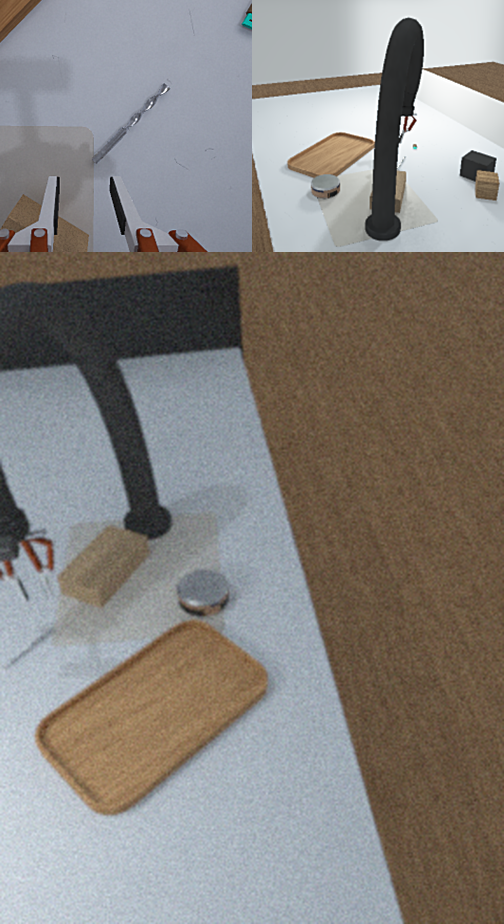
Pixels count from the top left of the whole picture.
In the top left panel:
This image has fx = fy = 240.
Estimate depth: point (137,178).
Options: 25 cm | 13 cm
25 cm
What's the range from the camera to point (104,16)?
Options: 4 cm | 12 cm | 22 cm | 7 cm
22 cm
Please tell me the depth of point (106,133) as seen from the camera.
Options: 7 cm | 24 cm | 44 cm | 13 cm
24 cm
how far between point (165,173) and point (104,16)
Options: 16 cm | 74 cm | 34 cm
16 cm
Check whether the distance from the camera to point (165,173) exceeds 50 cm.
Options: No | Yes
No
